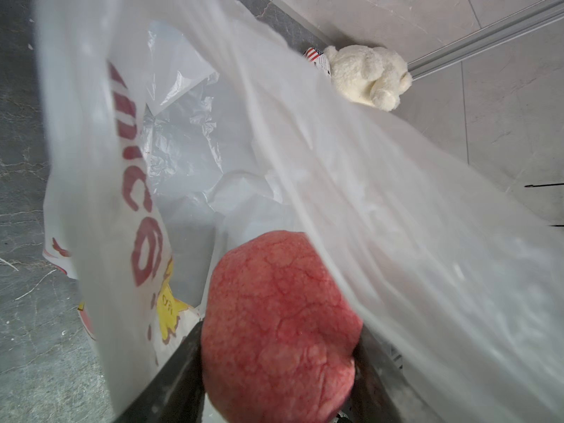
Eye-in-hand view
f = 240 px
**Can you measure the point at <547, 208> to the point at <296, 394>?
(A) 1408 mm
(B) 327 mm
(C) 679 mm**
C

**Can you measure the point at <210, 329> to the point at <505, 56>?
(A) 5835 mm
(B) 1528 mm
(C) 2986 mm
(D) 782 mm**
D

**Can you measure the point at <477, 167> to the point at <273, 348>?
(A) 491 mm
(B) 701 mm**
B

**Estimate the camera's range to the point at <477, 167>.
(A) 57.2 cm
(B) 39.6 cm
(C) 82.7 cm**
A

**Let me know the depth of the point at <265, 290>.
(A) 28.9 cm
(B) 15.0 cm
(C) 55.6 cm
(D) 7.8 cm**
D

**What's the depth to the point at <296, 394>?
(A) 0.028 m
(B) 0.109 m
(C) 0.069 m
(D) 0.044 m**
C

